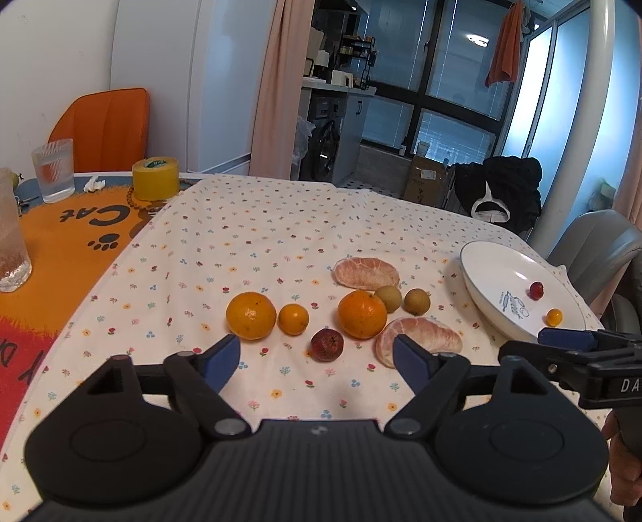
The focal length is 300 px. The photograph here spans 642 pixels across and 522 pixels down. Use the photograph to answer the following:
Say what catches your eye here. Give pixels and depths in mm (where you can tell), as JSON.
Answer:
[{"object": "yellow tape roll", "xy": [155, 178], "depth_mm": 388}, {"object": "dark red fruit", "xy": [327, 344], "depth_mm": 222}, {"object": "grey chair", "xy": [594, 245]}, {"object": "orange chair", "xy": [104, 125], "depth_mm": 759}, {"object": "orange cat mat", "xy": [48, 241]}]

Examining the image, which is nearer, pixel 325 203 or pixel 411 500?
pixel 411 500

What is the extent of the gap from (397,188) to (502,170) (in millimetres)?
1676

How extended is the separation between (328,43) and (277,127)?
6.001 feet

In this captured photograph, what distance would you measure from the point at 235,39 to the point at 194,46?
15.7 cm

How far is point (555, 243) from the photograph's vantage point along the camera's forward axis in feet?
3.418

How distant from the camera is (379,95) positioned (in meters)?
2.448

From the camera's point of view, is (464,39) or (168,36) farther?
(464,39)

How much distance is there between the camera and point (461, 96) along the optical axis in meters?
2.156

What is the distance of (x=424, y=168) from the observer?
2.342 meters

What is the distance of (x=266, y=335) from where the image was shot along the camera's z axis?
0.239 metres

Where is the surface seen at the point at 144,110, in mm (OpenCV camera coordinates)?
(-564, -515, 752)

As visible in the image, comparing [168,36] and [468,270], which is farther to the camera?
[168,36]

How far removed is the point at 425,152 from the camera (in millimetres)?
2506

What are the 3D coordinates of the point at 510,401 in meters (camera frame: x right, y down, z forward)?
(0.050, 0.034, 0.060)

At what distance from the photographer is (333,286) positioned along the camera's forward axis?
0.308 m

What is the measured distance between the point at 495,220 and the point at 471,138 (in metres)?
1.710

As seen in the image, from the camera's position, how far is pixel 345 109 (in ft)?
6.290
